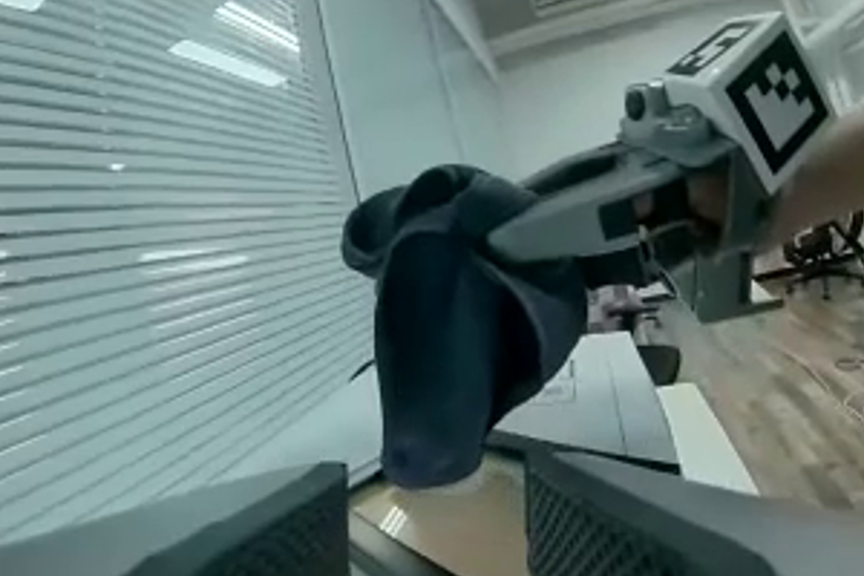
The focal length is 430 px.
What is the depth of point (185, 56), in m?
0.531
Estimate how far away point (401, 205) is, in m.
0.212
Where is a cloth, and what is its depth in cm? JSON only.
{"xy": [450, 303], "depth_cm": 19.4}
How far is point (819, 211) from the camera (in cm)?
21.6
